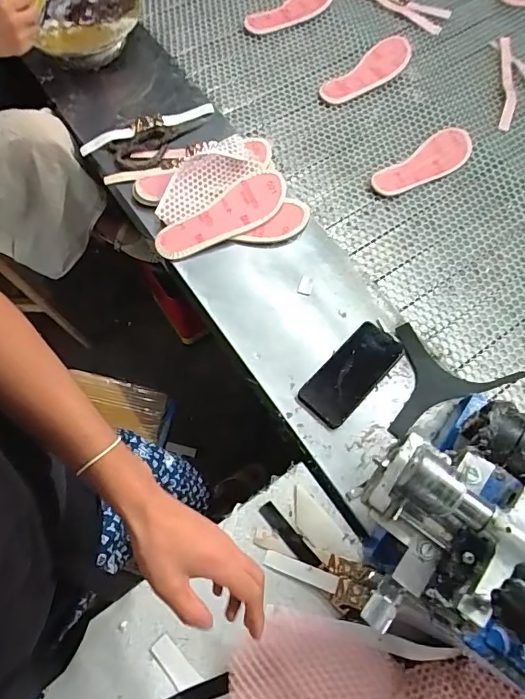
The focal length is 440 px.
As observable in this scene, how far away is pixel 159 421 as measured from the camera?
0.862 meters

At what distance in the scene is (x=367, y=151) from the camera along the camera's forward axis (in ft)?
2.793

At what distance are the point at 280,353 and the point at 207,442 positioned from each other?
74.7 centimetres

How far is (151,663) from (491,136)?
1.051 metres

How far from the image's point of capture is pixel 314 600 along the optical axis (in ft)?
1.823

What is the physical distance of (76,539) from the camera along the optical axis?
0.453 metres

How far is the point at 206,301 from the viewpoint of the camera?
684mm

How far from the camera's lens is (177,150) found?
31.40 inches

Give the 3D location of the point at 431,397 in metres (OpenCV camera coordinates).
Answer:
(0.251, 0.072, 0.659)

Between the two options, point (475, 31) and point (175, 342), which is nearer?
point (475, 31)

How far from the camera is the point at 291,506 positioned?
59.9 centimetres

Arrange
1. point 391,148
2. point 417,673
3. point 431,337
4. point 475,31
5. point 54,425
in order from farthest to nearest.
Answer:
point 475,31, point 391,148, point 431,337, point 417,673, point 54,425

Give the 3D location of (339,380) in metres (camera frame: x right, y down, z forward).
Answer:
(0.113, 0.046, 0.653)

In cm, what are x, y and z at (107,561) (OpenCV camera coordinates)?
(-18.1, 24.7, 51.2)

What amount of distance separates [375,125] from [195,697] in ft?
3.137

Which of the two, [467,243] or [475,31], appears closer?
[467,243]

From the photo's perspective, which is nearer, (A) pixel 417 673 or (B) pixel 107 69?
(A) pixel 417 673

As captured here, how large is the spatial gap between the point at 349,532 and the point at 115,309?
1.111 m

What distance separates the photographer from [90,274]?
142.8 cm

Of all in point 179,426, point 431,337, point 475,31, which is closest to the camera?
point 431,337

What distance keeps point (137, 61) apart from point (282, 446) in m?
1.000

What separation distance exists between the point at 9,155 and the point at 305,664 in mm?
921

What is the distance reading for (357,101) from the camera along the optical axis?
2.939ft
